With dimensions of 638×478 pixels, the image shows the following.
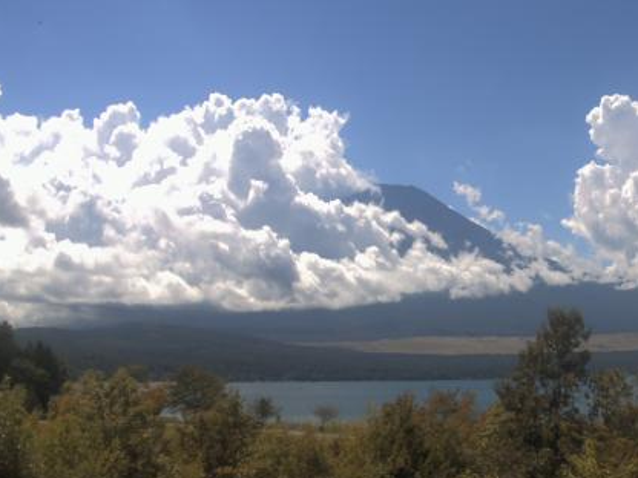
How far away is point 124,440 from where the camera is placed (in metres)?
22.4

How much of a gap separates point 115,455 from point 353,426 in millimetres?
14022

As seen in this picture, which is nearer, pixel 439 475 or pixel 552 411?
pixel 439 475

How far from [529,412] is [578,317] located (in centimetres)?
498

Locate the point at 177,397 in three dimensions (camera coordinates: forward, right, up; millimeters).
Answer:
(71017, -11354, -12802)

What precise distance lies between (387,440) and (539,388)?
9870 millimetres

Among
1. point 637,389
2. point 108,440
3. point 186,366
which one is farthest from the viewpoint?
point 186,366

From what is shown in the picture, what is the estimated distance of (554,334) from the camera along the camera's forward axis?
35.7 metres

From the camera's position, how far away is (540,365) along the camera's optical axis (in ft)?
117

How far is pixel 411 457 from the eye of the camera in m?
28.3

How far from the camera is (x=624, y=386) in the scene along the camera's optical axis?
41141 millimetres

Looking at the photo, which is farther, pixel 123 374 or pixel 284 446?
pixel 123 374

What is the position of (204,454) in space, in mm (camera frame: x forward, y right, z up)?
(28544, -3684, -7000)

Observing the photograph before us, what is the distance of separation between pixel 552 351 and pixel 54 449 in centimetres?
2325

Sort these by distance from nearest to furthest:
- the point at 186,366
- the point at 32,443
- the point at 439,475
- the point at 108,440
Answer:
1. the point at 32,443
2. the point at 108,440
3. the point at 439,475
4. the point at 186,366

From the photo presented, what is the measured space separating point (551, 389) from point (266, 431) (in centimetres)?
1268

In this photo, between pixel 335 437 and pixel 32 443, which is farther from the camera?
pixel 335 437

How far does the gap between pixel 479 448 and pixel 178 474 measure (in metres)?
14.0

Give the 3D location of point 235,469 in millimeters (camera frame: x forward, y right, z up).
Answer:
(25891, -2449, -6820)

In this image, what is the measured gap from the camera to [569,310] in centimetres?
3769

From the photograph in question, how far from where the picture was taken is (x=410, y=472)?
1091 inches

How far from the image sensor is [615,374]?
136ft

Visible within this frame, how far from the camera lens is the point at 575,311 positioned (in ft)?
122
